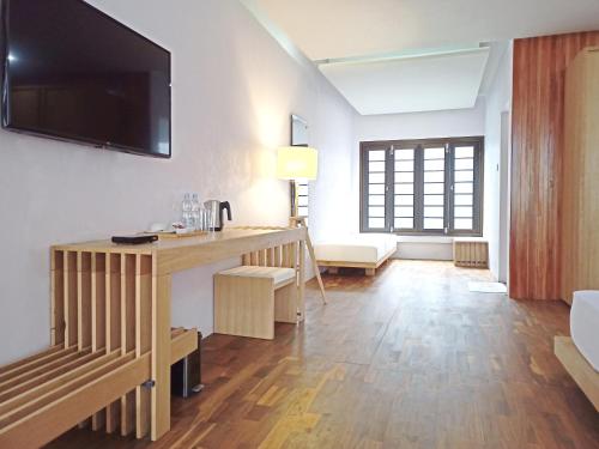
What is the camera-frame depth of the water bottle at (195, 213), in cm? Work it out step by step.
Opposite edges: (194, 193), (196, 229)
Actual size parallel to the image plane: about 22.3 cm
Size in pixels = sqrt((196 - 194)^2 + (229 - 193)^2) = 36 px
Focal length: about 440 px
Depth = focal length * actual size / size in pixels = 440 * 22.3 / 36 = 272.6 cm
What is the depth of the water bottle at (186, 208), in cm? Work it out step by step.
Opposite edges: (186, 193), (185, 227)
Actual size parallel to the image plane: about 21.2 cm
Size in pixels = sqrt((186 - 185)^2 + (227 - 193)^2) = 34 px
Depth = focal length * actual size / size in pixels = 440 * 21.2 / 34 = 274.4 cm
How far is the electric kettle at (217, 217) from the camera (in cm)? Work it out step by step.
Opposite edges: (216, 199), (216, 231)
Actual size parallel to the image plane: about 20.4 cm
Size in pixels = 231 - 199 = 32 px
Depth = focal length * actual size / size in pixels = 440 * 20.4 / 32 = 280.5 cm
